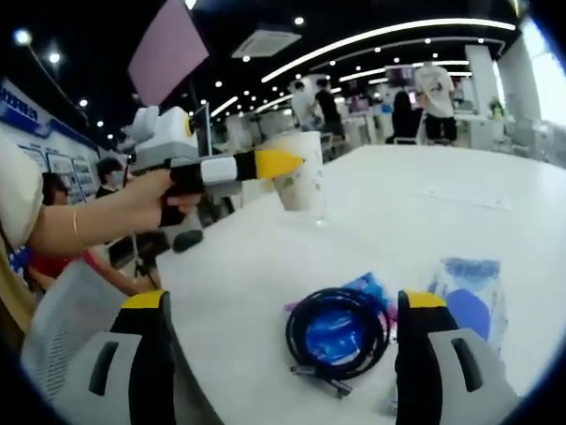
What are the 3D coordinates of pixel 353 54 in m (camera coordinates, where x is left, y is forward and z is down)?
(-1.768, 3.554, -3.924)

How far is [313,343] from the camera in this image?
0.588ft

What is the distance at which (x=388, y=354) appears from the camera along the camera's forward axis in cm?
14.7

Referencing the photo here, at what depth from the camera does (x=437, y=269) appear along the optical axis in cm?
21.5

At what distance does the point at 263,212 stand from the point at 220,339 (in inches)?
15.79

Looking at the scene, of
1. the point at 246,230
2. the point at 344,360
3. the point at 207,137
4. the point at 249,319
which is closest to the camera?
the point at 344,360

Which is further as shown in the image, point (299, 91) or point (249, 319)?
point (299, 91)

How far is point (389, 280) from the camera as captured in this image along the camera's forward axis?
23.9 centimetres

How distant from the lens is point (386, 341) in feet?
0.50

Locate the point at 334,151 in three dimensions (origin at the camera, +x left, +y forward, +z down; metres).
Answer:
(-0.837, 3.039, -0.993)

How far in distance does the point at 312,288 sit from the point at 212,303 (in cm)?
16.5

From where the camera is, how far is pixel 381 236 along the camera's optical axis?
330 mm

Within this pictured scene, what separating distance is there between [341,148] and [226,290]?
10.479ft

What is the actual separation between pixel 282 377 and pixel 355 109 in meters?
3.67

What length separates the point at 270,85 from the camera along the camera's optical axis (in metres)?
4.20

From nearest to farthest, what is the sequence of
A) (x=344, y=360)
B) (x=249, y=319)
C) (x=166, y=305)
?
(x=166, y=305) < (x=344, y=360) < (x=249, y=319)

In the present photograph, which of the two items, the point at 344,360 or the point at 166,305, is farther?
the point at 344,360

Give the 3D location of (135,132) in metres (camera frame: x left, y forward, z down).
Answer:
(0.158, 0.156, -0.084)

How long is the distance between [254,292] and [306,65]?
5.23m

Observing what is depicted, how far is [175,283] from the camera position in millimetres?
359

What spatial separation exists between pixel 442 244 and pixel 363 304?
19.0cm

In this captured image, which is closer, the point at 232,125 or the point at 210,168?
the point at 210,168

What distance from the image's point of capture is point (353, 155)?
0.91 m
